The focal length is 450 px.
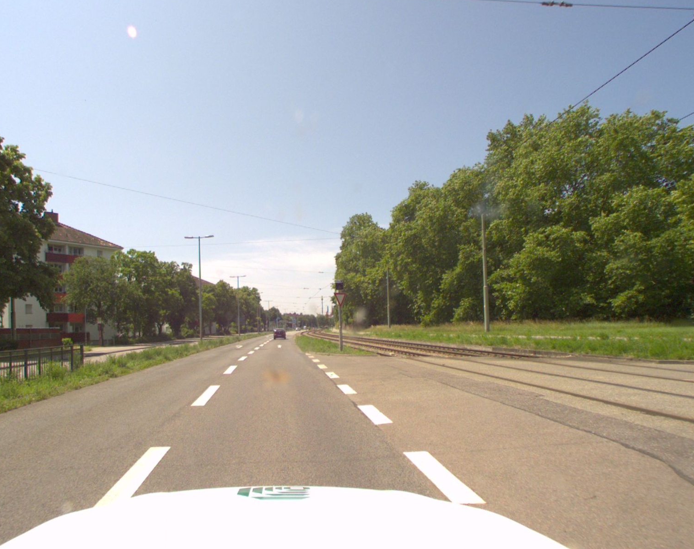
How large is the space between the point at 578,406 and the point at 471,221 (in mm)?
56140

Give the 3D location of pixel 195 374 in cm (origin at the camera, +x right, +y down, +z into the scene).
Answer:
(-524, 337, 1443)

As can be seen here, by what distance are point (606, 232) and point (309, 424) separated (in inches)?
1993

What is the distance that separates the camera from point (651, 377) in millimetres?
11122

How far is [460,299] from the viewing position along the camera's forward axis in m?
59.3

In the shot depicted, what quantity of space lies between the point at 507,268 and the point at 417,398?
5050cm

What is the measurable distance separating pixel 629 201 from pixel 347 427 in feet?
155

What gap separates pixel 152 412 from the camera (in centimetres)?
745

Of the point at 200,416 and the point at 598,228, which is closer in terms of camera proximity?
the point at 200,416

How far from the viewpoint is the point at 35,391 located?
356 inches

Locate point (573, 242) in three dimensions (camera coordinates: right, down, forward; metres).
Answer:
(21.02, -2.67, 47.96)

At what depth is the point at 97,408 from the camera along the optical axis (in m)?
7.90

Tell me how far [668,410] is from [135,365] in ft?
52.4

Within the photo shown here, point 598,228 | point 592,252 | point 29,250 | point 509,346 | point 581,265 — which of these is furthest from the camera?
point 592,252

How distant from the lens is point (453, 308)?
59317 mm

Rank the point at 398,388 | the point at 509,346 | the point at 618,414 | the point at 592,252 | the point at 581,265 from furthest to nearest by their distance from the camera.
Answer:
the point at 592,252
the point at 581,265
the point at 509,346
the point at 398,388
the point at 618,414

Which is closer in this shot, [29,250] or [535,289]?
[29,250]

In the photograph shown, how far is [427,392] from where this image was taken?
30.7 feet

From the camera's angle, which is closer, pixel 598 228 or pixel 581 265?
pixel 598 228

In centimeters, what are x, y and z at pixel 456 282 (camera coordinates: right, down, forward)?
(1225, 111, 5586)

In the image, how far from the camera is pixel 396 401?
841cm

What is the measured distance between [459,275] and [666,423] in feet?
164

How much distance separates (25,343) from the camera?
3611cm
